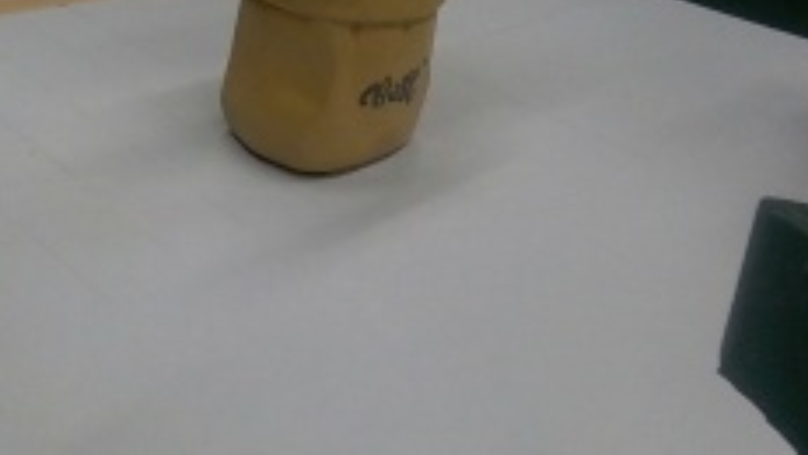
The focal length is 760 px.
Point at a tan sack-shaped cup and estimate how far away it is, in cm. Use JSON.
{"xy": [334, 36], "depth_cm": 26.2}
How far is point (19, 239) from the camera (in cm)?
24.0
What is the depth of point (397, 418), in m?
0.199
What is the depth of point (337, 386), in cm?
20.6
